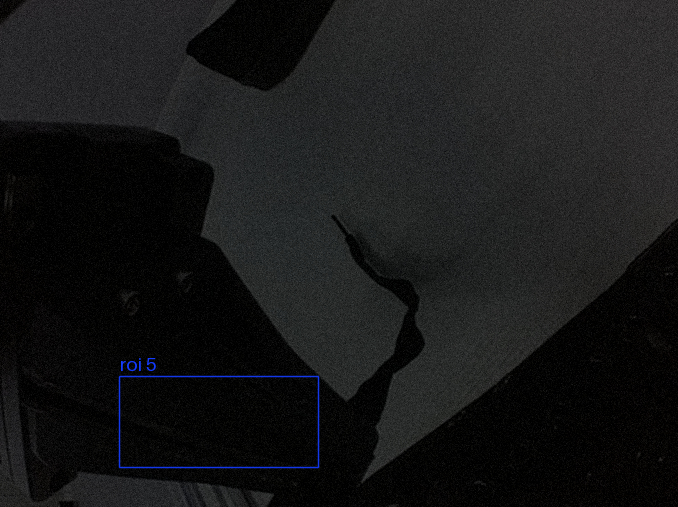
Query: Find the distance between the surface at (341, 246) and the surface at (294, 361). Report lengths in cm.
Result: About 16.1 cm.
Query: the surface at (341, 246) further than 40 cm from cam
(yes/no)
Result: No.
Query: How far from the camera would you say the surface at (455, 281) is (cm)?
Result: About 21.4 cm.
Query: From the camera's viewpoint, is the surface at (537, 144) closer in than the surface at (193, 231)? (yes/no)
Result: No.
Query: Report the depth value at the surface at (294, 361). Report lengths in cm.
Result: About 11.8 cm.
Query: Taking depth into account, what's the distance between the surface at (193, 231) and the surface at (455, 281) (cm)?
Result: About 12.5 cm.
